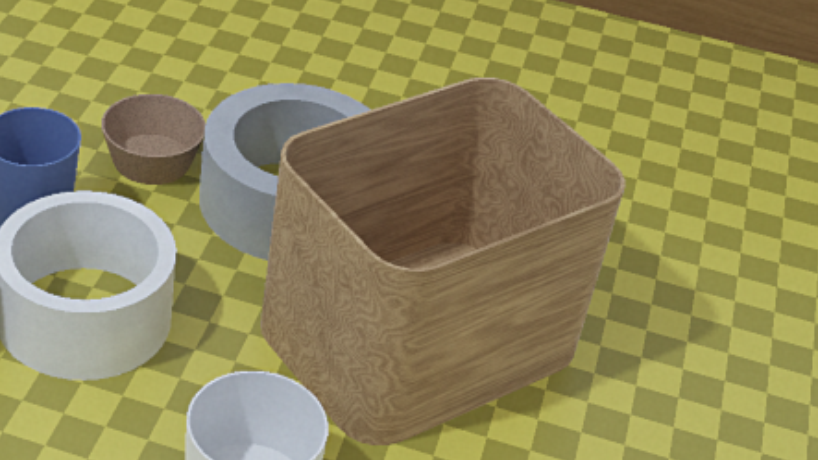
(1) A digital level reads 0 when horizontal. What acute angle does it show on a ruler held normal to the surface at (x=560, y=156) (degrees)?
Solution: 0
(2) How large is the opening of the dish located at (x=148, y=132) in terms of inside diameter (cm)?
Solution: 5.9
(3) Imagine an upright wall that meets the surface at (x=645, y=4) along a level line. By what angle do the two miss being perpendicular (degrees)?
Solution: 90
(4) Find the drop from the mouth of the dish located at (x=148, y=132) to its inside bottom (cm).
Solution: 2.5
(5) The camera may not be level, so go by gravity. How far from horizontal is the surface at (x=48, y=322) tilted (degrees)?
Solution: 90
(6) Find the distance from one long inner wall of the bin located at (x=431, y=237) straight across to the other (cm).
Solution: 10.9
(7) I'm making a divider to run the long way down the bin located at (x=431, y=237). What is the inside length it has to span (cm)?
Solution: 14.8
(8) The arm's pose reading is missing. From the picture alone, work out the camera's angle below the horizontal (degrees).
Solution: 40
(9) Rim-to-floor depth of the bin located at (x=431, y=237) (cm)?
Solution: 11.6
